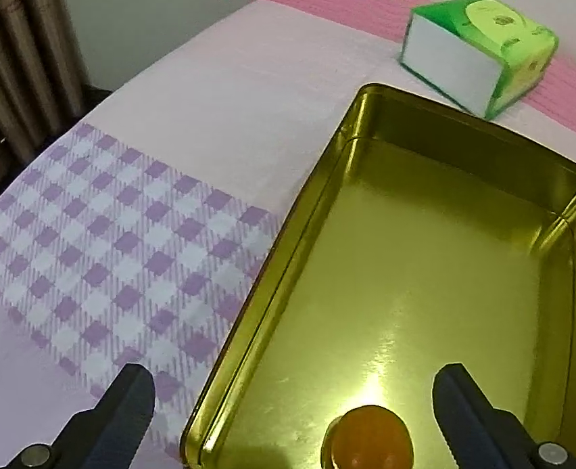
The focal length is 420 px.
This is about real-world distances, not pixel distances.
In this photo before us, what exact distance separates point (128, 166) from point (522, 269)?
0.261m

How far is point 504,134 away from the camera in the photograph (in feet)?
0.754

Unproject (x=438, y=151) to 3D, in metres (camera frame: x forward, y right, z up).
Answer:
(0.262, 0.100, 0.056)

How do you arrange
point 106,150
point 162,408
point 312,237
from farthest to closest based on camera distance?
point 106,150 → point 312,237 → point 162,408

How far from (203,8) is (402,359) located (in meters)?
0.669

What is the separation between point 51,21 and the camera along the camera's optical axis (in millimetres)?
774

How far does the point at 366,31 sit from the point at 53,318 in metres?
0.369

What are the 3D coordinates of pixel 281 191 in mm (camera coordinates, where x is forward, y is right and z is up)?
(253, -4, 26)

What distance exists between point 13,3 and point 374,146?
2.932ft

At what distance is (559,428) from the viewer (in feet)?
0.563

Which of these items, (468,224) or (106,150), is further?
(106,150)

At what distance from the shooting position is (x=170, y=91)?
0.308 metres

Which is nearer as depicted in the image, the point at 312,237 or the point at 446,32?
the point at 312,237

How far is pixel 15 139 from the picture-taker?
2.827 feet

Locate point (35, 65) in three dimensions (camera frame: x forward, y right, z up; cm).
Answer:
(81.0, -60.6, 41.3)

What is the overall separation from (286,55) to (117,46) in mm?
681

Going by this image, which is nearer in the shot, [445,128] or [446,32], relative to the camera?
[445,128]

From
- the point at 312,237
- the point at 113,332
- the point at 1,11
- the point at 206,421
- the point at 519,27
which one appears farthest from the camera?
the point at 1,11

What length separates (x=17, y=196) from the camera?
244 millimetres

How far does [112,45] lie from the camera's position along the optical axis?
83.1 centimetres

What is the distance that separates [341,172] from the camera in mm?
257

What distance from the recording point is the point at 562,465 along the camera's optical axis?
0.060 m

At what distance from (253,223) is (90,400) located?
13.1cm
